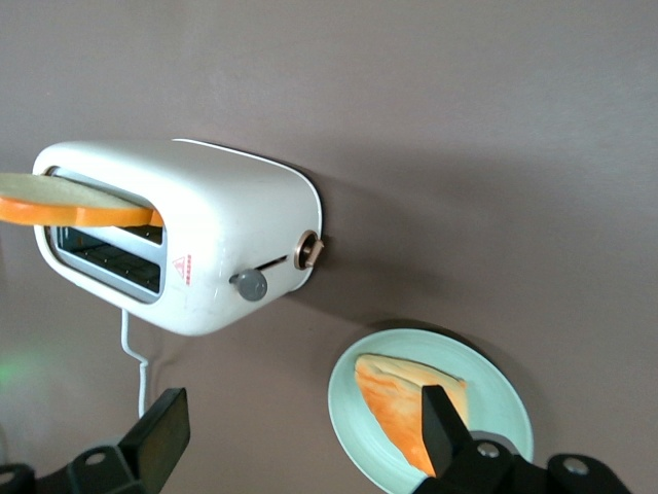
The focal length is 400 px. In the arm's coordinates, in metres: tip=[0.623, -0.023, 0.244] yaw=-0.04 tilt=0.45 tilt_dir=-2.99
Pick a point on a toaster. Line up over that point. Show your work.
Toaster: at (236, 244)
Spot straight below the gripper: (435, 254)
Error right in the picture ≈ -0.111 m
Error up in the picture ≈ 0.029 m
Picture right, in the arm's axes = (cos(yaw), sin(yaw)) = (cos(-0.04), sin(-0.04)) = (0.999, -0.040)
Picture up, in the arm's axes = (-sin(yaw), cos(yaw)) = (0.040, 0.999)
Move = error right × picture right + error up × picture up = -0.111 × (0.999, -0.040) + 0.029 × (0.040, 0.999) = (-0.110, 0.033) m
New position = tip + move = (0.623, -0.023) + (-0.110, 0.033) = (0.513, 0.010) m
Length of the move = √((-0.110)² + 0.033²) = 0.115 m
Lined up to begin with (within 0.02 m)? 0.115 ≥ 0.02, so no
